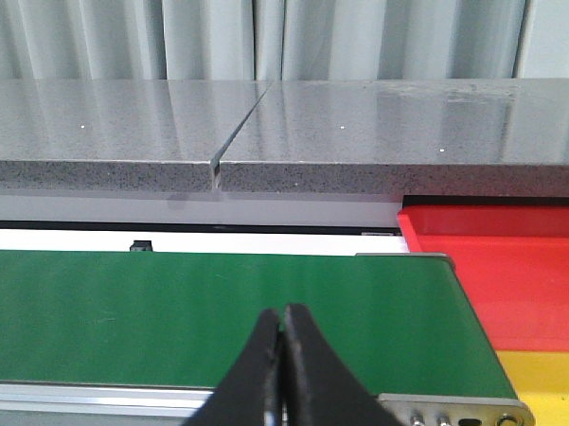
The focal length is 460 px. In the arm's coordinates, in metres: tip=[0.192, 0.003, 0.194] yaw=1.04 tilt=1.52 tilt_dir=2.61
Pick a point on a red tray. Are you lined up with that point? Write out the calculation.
Red tray: at (509, 275)
Where the gripper would land if lowered straight down: below the picture
Gap right in the picture ~ 0.226 m
Gap up in the picture ~ 0.332 m
Picture right, in the arm's axes = (cos(yaw), sin(yaw)) = (cos(1.04), sin(1.04)) = (0.506, 0.862)
Picture up, in the arm's axes = (-sin(yaw), cos(yaw)) = (-0.862, 0.506)
Move = gap right * picture right + gap up * picture up = 0.226 * (0.506, 0.862) + 0.332 * (-0.862, 0.506) = (-0.172, 0.363) m
Target = tip + move = (0.192, 0.003) + (-0.172, 0.363) = (0.020, 0.366) m
Length of the move = sqrt((-0.172)**2 + 0.363**2) = 0.402 m
Lined up (within 0.02 m)? 0.402 >= 0.02, so no
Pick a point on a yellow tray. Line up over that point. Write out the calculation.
Yellow tray: at (552, 389)
Where the gripper would land if lowered straight down: below the picture
Gap right in the picture ~ 0.186 m
Gap up in the picture ~ 0.171 m
Picture right, in the arm's axes = (cos(yaw), sin(yaw)) = (cos(1.04), sin(1.04)) = (0.506, 0.862)
Picture up, in the arm's axes = (-sin(yaw), cos(yaw)) = (-0.862, 0.506)
Move = gap right * picture right + gap up * picture up = 0.186 * (0.506, 0.862) + 0.171 * (-0.862, 0.506) = (-0.053, 0.247) m
Target = tip + move = (0.192, 0.003) + (-0.053, 0.247) = (0.139, 0.250) m
Length of the move = sqrt((-0.053)**2 + 0.247**2) = 0.253 m
Lined up before moving (within 0.02 m)? 0.253 >= 0.02, so no
